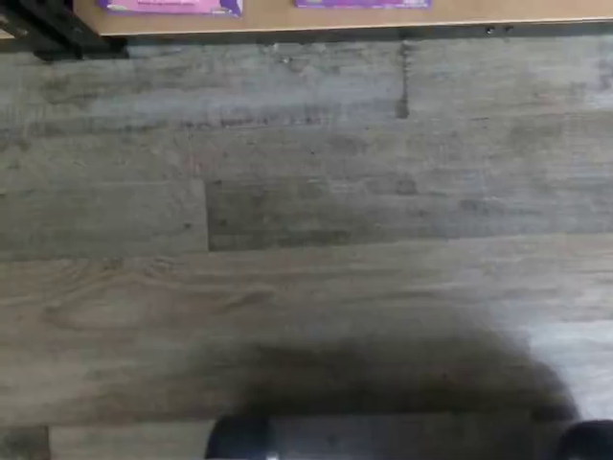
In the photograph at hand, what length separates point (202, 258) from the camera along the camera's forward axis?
26.75 inches

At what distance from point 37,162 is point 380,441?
517 millimetres

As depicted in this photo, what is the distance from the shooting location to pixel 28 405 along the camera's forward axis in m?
0.684

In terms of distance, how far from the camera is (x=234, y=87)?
2.219 ft

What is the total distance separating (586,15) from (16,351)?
73.4cm

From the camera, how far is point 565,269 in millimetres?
669

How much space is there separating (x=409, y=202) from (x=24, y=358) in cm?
48.8

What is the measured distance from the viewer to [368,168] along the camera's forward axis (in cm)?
67.3

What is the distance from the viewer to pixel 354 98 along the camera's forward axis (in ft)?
2.207

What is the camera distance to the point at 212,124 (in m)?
0.677

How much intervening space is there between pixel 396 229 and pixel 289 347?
18.6 centimetres

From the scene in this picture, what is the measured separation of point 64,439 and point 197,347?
0.190m

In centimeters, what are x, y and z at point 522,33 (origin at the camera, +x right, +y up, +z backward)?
(23.8, 23.7, -66.5)

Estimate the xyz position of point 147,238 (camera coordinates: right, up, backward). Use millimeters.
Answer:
(-196, 3, -681)

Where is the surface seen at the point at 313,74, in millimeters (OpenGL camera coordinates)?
(-1, 193, -674)

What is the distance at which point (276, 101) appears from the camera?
0.675m

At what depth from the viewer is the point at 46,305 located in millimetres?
684

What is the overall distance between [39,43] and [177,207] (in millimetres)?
226
